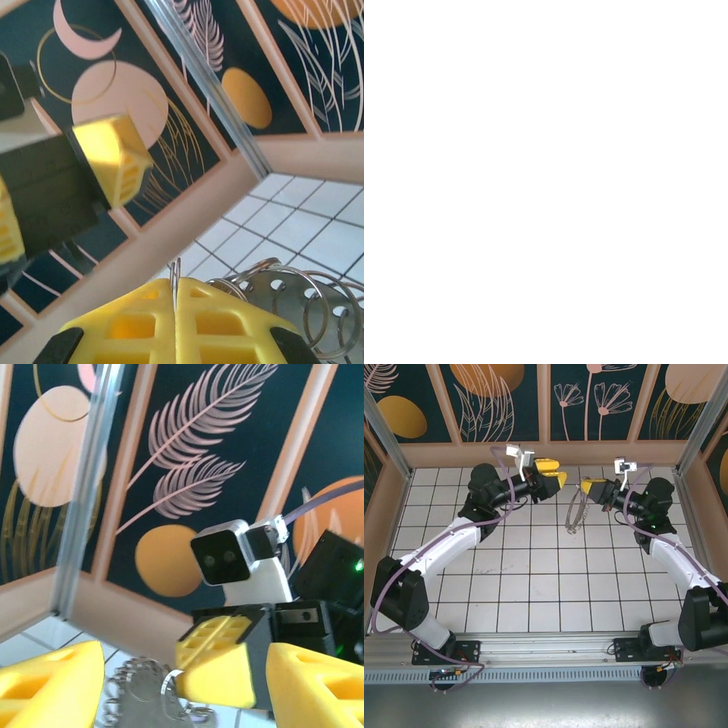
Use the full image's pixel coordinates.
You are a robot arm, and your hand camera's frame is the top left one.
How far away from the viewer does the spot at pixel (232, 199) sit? 92.5cm.
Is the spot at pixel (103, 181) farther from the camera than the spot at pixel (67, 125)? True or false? False.
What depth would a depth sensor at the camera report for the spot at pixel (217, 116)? 87.7cm.
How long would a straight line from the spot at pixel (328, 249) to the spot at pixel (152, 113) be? 53.5cm.
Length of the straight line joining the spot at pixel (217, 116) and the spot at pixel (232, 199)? 25.5cm.
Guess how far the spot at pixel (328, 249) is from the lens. 53.3cm.
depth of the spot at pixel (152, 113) 81.2cm.
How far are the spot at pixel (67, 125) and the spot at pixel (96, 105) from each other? 8.8cm.
